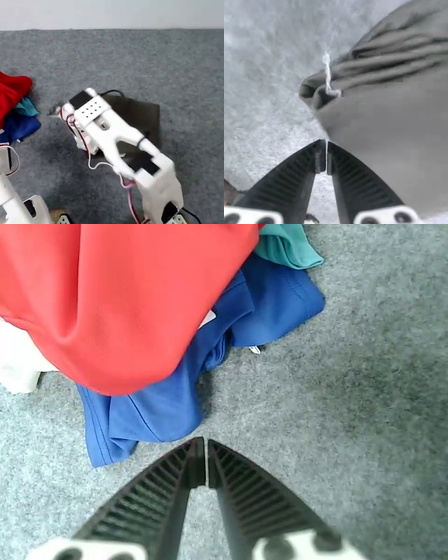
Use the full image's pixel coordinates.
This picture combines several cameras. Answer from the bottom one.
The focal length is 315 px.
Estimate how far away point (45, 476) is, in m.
0.277
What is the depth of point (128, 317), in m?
0.134
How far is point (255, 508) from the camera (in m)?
0.090
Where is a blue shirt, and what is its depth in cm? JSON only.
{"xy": [168, 399], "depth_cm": 22.7}
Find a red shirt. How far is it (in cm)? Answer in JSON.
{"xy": [118, 295], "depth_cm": 13.0}
